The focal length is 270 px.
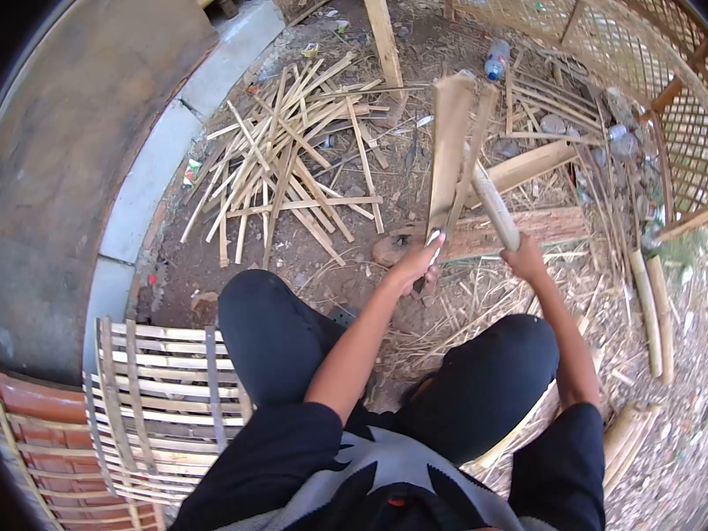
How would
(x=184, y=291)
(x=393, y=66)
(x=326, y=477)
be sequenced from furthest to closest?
(x=184, y=291)
(x=393, y=66)
(x=326, y=477)

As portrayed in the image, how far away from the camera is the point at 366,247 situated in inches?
31.06

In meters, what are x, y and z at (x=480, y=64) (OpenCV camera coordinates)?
(0.512, -0.864, 0.826)

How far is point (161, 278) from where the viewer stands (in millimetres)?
862

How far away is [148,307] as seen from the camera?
884 millimetres

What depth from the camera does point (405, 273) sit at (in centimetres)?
45.4

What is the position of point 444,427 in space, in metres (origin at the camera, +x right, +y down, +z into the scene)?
(0.134, 0.246, 0.345)

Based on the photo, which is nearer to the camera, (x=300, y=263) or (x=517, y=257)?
(x=517, y=257)

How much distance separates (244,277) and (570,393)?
509 millimetres

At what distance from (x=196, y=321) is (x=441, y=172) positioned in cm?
86.5

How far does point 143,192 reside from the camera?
2.433 feet

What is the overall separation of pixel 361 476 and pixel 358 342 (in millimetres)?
194

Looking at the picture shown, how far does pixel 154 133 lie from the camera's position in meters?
0.675

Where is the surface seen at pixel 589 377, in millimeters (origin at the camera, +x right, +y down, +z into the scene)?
(338, 161, 255)

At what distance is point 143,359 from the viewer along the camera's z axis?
60.8cm

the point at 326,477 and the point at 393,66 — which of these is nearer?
the point at 326,477

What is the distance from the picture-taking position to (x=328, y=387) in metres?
0.351

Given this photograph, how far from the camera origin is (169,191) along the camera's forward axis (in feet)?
2.842

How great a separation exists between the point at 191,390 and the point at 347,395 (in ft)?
1.981

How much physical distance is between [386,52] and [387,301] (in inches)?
28.20

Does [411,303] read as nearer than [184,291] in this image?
Yes

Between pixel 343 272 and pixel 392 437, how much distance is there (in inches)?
19.26

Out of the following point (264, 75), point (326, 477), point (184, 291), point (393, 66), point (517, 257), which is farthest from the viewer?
point (264, 75)
